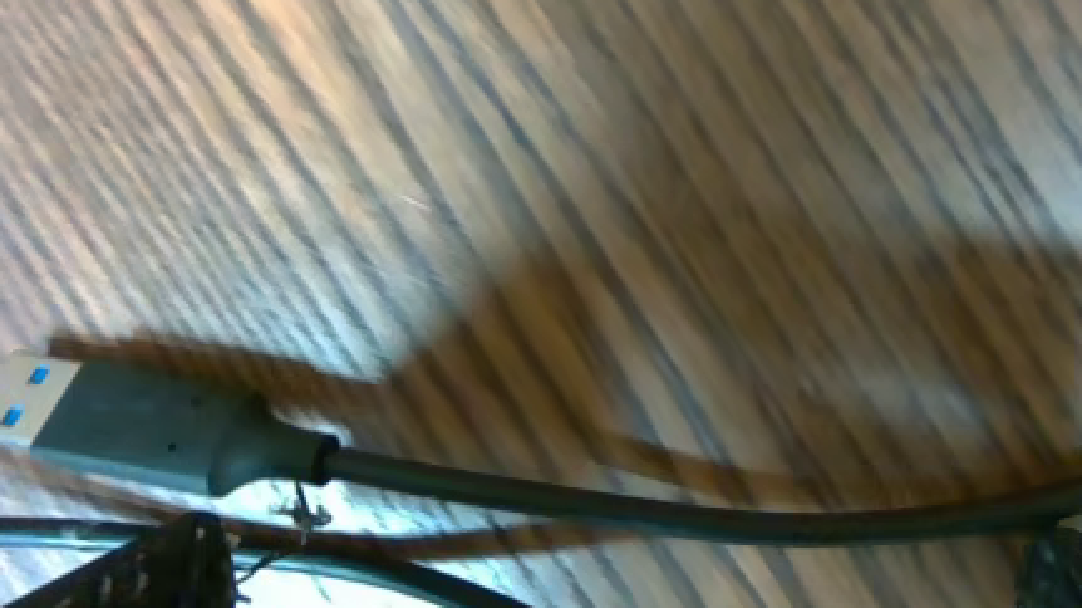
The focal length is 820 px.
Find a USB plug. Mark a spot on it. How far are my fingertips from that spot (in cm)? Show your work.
Where the fingertips would meet: pixel (627, 564), depth ~ 9.5 cm
USB plug: pixel (139, 425), depth ~ 10.9 cm
Ahead = object depth - fingertip depth = 10.9 - 9.5 = 1.4 cm
Right of the fingertips ~ -6.6 cm
Down from the fingertips ~ -1.3 cm
Straight-line distance = sqrt(ahead**2 + right**2 + down**2) = sqrt(1.4**2 + (-6.6)**2 + (-1.3)**2) = 6.9 cm
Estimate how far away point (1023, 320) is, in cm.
9.4
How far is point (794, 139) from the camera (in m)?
0.094
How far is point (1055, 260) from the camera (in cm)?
9.2
